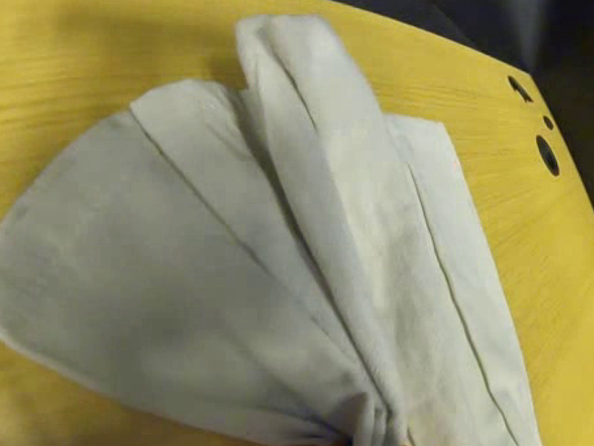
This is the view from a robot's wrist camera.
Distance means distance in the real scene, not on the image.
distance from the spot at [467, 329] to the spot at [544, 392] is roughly 4.8 in
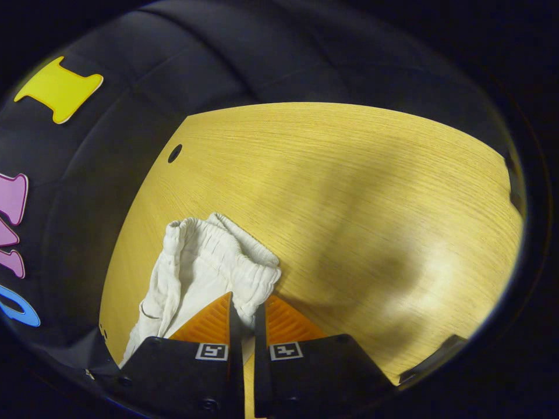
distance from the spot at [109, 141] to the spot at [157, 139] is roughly 5.7 in
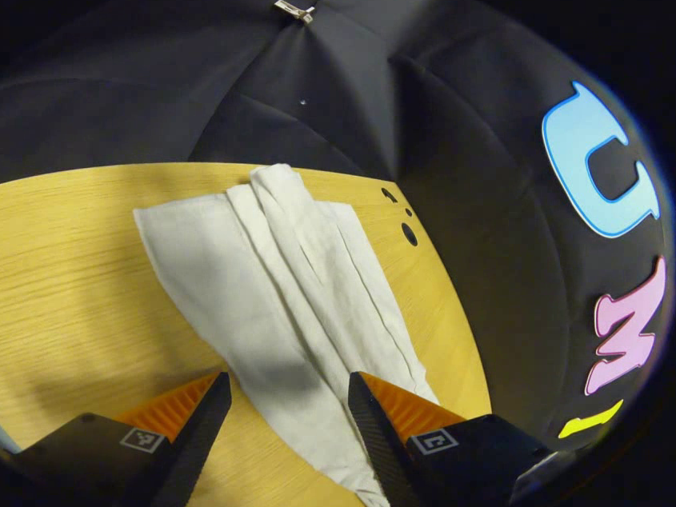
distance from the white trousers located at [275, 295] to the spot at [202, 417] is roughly 4.2 in
